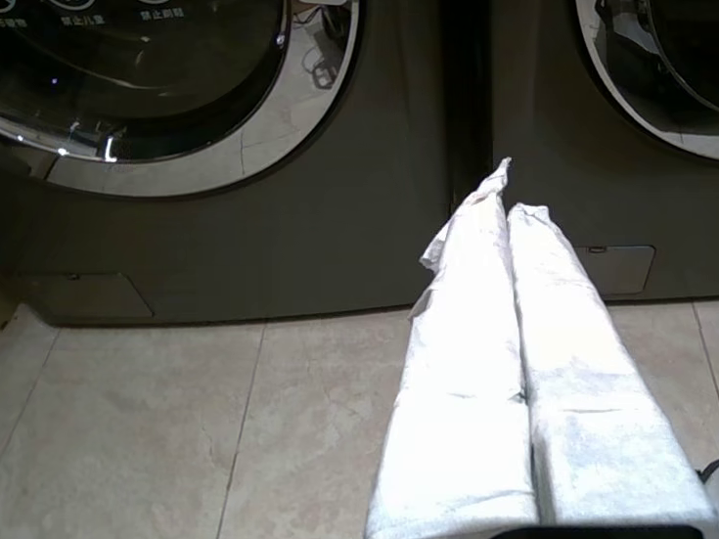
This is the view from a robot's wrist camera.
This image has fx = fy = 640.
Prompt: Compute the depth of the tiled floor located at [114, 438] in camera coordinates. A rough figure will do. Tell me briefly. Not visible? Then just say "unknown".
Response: Maybe 984 millimetres.

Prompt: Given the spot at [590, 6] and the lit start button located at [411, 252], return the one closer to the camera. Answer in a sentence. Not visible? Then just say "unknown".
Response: unknown

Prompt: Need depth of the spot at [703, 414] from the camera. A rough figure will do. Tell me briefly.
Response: Close to 830 millimetres.

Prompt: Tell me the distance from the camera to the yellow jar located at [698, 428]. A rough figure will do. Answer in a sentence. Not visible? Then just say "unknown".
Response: unknown

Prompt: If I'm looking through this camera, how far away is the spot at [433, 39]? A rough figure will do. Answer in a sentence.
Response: Its depth is about 671 millimetres.

